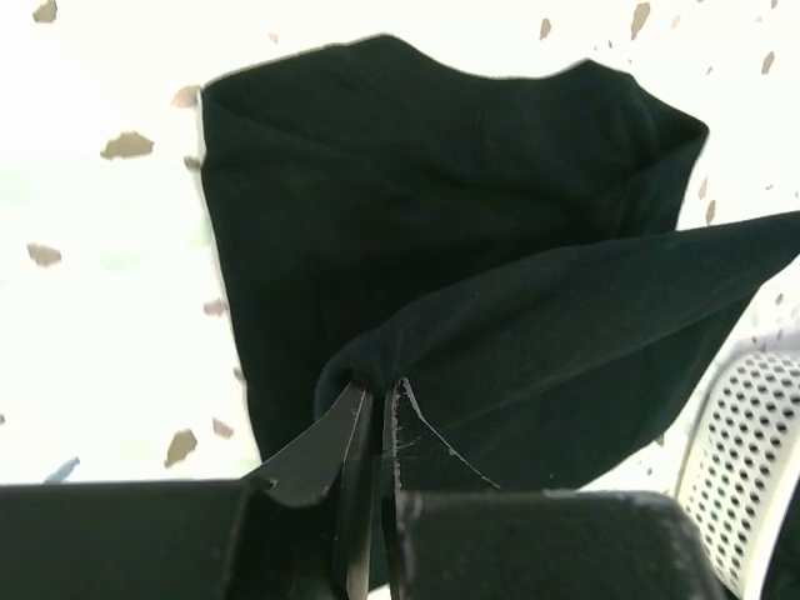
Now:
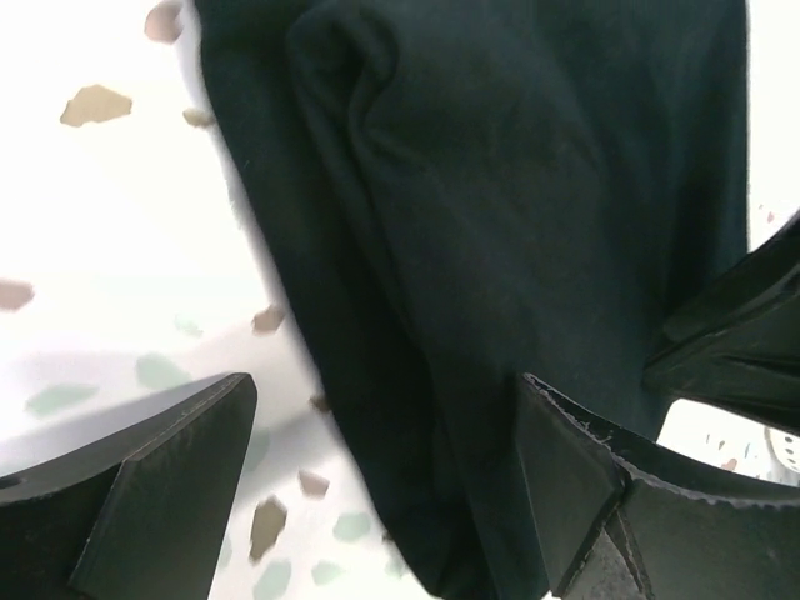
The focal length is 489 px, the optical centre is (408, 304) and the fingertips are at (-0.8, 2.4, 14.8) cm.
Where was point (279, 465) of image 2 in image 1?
[199, 409]
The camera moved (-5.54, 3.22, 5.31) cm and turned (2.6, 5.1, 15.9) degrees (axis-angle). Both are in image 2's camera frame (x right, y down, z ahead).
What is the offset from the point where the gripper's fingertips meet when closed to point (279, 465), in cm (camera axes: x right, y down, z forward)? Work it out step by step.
Match in image 1: (199, 409)
Lens distortion: small
With the camera's turn undone = (199, 409) rotated by (-2.6, -5.1, -15.9) degrees = (185, 500)
Parallax in x = 185 - 279 = -94 px
Pixels from centre = 185 - 408 = -223 px
Depth = (focal length * move right - pixels from centre * move ahead) / parallax = (489 * (-5.54) - (-223) * 5.31) / (-94) = (-2709.06 - (-1184.13)) / (-94) = -1524.93 / (-94) = 16.2 cm
Right of the camera = (x - centre x) * depth / focal length = (279 - 408) * 16.2 / 489 = -4.3 cm
Down from the camera = (y - centre y) * depth / focal length = (465 - 304) * 16.2 / 489 = 5.3 cm
From the fingertips = (right, down, depth) - fingertips = (-4.3, 5.3, 16.2) - (-0.8, 2.4, 14.8) = (-3.5, 2.9, 1.4) cm
Between the fingers? no
